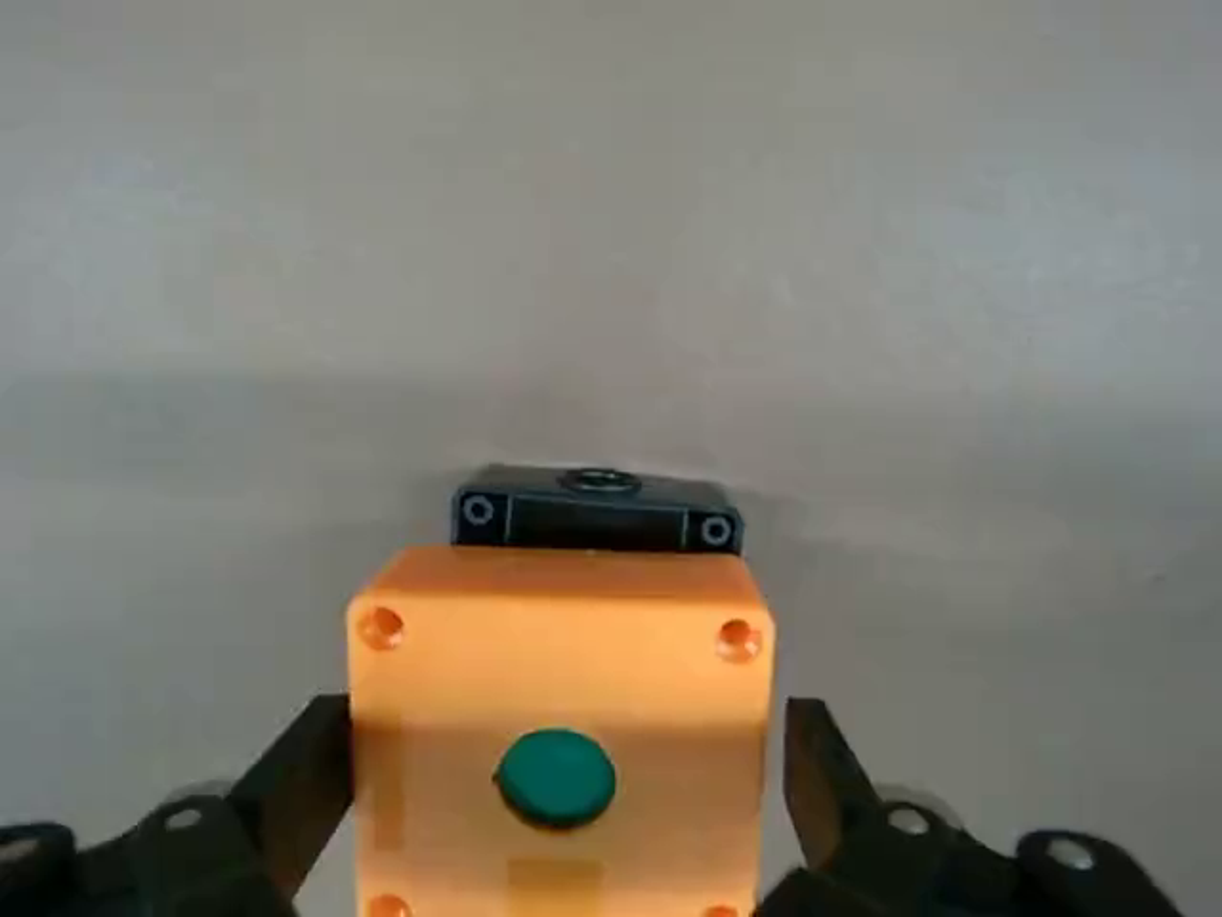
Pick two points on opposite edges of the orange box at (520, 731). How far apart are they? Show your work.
Actual span ≈ 7.3 cm
Opposite edges: (354, 731), (764, 731)
Span in the image = 764 - 354 = 410 px
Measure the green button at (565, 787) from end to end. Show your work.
Actual span ≈ 1.9 cm
Opposite edges: (518, 740), (595, 817)
Span in the image = √((595 - 518)² + (817 - 740)²) = 109 px
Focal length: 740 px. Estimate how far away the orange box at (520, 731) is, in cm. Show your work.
Depth = focal length · actual span / span in the image = 740 · 7.3 / 410 = 13.2 cm
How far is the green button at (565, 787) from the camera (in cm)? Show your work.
Depth = focal length · actual span / span in the image = 740 · 1.9 / 109 = 12.9 cm
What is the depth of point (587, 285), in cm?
19.7
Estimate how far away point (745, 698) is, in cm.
13.0
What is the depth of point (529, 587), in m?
0.14
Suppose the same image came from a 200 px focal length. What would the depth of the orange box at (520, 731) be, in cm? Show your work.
Depth = focal length · actual span / span in the image = 200 · 7.3 / 410 = 3.6 cm
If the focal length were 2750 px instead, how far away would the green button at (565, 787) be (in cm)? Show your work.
Depth = focal length · actual span / span in the image = 2750 · 1.9 / 109 = 47.9 cm
